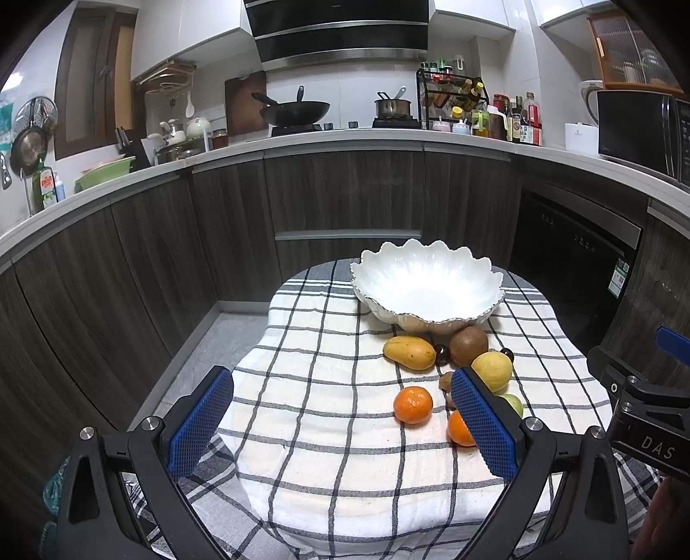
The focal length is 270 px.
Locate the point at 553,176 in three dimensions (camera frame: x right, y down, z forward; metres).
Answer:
(0.652, -0.359, 0.564)

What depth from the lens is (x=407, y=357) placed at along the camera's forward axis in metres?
0.340

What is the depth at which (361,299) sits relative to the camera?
0.430m

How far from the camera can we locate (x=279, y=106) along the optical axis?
0.870 m

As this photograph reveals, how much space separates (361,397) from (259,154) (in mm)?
915

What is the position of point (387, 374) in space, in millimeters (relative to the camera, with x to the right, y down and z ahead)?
(63, 112, 348)

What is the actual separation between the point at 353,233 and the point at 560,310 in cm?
78.9

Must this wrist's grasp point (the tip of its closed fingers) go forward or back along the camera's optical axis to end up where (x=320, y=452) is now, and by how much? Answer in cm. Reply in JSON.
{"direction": "forward", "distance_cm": 12.0}

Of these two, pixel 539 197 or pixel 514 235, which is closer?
pixel 539 197

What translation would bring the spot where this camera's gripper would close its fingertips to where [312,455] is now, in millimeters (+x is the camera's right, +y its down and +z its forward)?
(-31, 141, 116)

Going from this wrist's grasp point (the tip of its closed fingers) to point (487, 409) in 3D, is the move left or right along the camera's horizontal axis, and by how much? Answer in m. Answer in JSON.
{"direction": "right", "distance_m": 0.051}

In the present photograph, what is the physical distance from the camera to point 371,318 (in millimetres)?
456

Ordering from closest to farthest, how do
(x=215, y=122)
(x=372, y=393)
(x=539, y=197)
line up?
(x=372, y=393) → (x=539, y=197) → (x=215, y=122)

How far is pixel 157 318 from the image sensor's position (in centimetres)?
81.9

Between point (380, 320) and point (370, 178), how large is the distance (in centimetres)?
65.6

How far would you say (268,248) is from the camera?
3.524 feet

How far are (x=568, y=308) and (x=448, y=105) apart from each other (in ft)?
3.660

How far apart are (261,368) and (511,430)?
354 mm

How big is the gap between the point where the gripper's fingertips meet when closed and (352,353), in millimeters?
262

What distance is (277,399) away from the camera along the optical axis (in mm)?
315

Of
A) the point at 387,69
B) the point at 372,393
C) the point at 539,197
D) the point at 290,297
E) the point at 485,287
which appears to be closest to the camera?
the point at 372,393

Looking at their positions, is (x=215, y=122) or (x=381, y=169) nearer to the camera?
(x=381, y=169)

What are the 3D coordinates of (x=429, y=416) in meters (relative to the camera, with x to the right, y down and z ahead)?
(0.104, 0.149, 0.280)

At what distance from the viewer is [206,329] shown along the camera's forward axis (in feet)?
3.825

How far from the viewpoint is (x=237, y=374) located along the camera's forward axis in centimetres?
35.2

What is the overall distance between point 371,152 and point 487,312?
72.3 cm

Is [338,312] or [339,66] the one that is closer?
[338,312]
